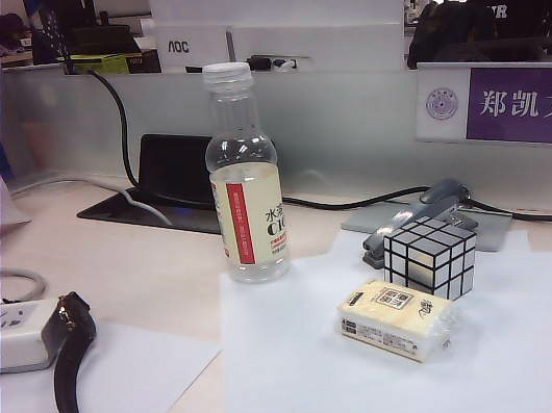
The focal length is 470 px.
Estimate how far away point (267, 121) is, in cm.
65.3
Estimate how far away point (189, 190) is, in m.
0.680
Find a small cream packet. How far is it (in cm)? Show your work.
Pixel: (398, 319)
Opposite edges: (341, 303), (449, 336)
Span in the image = sqrt((449 - 341)^2 + (336 - 303)^2) = 113 px
Real span: about 8.7 cm
Depth = focal length * real span / span in the image = 470 * 8.7 / 113 = 36.2 cm
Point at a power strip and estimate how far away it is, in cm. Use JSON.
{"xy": [20, 330], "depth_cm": 36.7}
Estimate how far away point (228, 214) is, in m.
0.439
